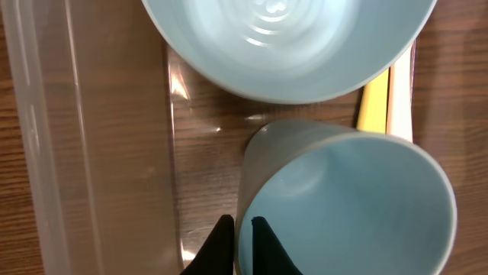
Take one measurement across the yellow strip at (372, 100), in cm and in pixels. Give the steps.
Actual span ≈ 1.6 cm
Opposite edges: (361, 100), (386, 101)
Span in pixels = √((386 - 361)² + (101 - 100)²) = 25 px
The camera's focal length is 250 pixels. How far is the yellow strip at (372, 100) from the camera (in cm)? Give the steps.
Depth = focal length × actual span / span in pixels = 250 × 1.6 / 25 = 16.0 cm
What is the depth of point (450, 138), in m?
0.17
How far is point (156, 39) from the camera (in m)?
0.15
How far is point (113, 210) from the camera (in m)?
0.17
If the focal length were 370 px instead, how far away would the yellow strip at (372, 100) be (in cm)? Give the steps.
Depth = focal length × actual span / span in pixels = 370 × 1.6 / 25 = 23.7 cm
